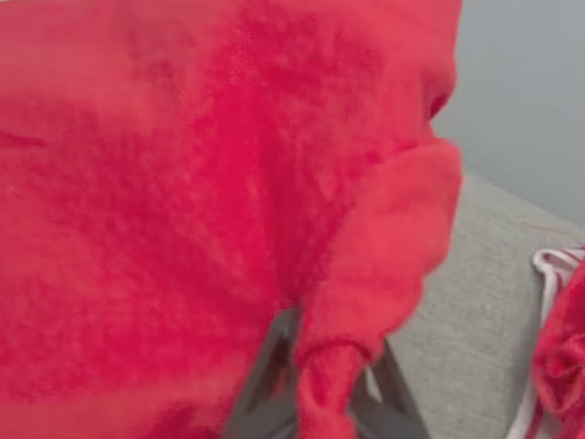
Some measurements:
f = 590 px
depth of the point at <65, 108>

That's 146mm.

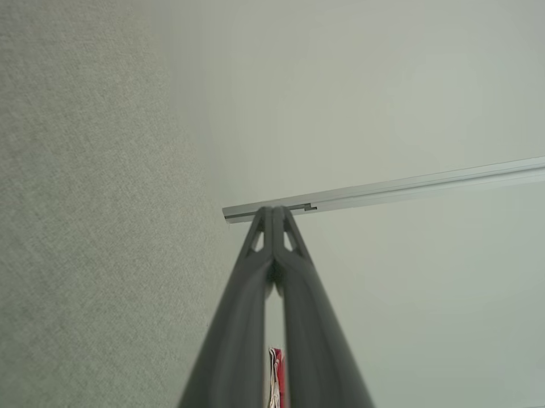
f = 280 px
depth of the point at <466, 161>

That's 661mm.

